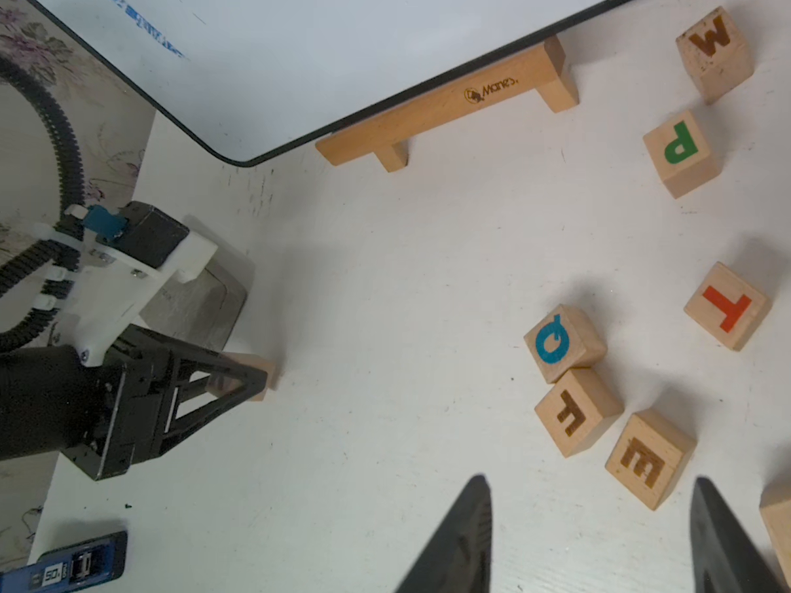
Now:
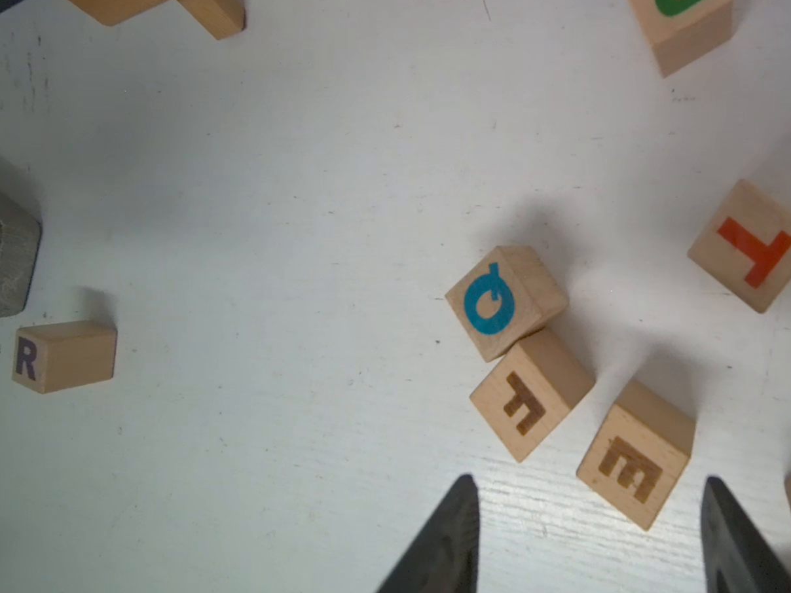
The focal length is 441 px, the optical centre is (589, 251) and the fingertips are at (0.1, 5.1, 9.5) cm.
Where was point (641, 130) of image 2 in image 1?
[659, 232]
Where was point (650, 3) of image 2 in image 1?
[662, 156]
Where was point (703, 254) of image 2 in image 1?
[693, 310]
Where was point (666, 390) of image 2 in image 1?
[675, 417]
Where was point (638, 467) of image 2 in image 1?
[648, 460]
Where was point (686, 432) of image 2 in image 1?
[687, 444]
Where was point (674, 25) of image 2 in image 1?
[675, 169]
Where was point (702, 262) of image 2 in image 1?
[693, 315]
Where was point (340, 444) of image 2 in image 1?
[433, 457]
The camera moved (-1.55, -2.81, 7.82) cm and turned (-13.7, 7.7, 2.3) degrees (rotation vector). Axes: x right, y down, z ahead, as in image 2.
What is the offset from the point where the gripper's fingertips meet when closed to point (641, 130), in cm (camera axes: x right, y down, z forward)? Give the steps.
In image 1: (659, 232)
Lens distortion: small
Corrected for the turn = (659, 232) rotated by (13.7, -7.7, -2.3) degrees = (597, 122)
Shift in x = 597 - 641 = -44 px
Pixels from centre = 597 - 589 = 8 px
Depth = (focal length * move right - pixels from centre * move ahead) / shift = (441 * (-1.55) - 8 * 7.82) / (-44) = (-683.55 - 62.56) / (-44) = -746.11 / (-44) = 17.0 cm
Right of the camera ≈ 2.0 cm
Down from the camera ≈ -4.3 cm
From the fingertips = (right, down, depth) - fingertips = (2.0, -4.3, 17.0) - (0.1, 5.1, 9.5) = (1.9, -9.4, 7.5) cm
If I closed now, would that point be between the fingertips? no
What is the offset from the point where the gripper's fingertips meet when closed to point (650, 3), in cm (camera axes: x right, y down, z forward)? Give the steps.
In image 1: (662, 156)
Lens distortion: small
Corrected for the turn = (662, 156) rotated by (13.7, -7.7, -2.3) degrees = (599, 37)
Shift in x = 599 - 650 = -51 px
Pixels from centre = 599 - 589 = 10 px
Depth = (focal length * move right - pixels from centre * move ahead) / shift = (441 * (-1.55) - 10 * 7.82) / (-51) = (-683.55 - 78.2) / (-51) = -761.75 / (-51) = 14.9 cm
Right of the camera ≈ 2.1 cm
Down from the camera ≈ -7.8 cm
From the fingertips = (right, down, depth) - fingertips = (2.1, -7.8, 14.9) - (0.1, 5.1, 9.5) = (2.0, -12.9, 5.4) cm
If I closed now, would that point be between the fingertips? no
